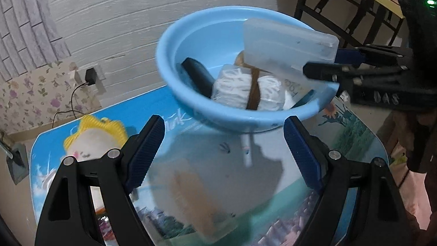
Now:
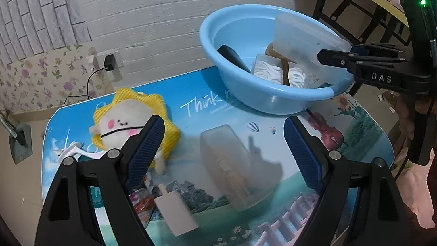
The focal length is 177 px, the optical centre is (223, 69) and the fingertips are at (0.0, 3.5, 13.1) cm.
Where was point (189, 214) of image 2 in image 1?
[162, 239]
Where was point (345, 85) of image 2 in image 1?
[331, 95]
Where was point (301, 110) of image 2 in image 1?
[277, 126]
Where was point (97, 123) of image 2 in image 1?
[66, 152]
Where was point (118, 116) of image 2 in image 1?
[81, 148]
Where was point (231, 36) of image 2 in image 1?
[196, 46]
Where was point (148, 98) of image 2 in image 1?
[110, 126]
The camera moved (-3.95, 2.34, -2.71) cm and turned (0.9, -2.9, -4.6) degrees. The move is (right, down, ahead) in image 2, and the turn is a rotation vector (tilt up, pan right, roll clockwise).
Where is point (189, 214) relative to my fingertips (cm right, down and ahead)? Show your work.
In image 1: (162, 239)
Lens distortion: too large to triangulate
Depth by eye ~ 12.1 cm
Right of the camera ~ -3.1 cm
Down from the camera ~ 13.4 cm
Offset = (right, down, depth) - fingertips = (-3.1, 13.4, 12.1) - (0.0, 3.5, 13.1) = (-3.1, 9.9, -1.0) cm
Between the fingers? no
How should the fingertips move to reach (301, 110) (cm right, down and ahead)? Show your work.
In image 1: (277, 126)
Lens distortion: small
Corrected for the turn = (277, 126) rotated by (-0.9, 2.9, 4.6) degrees = (282, 135)
Shift in y = 135 - 110 = 25 px
Pixels from centre = 135 - 69 = 66 px
Depth = (focal length * move down - pixels from centre * move ahead) / shift = (177 * 2.34 - 66 * (-2.71)) / 25 = (414.18 - (-178.86)) / 25 = 593.04 / 25 = 23.7 cm
Right of the camera ~ 11.5 cm
Down from the camera ~ 6.0 cm
Offset = (right, down, depth) - fingertips = (11.5, 6.0, 23.7) - (0.0, 3.5, 13.1) = (11.5, 2.5, 10.6) cm
Between the fingers? no
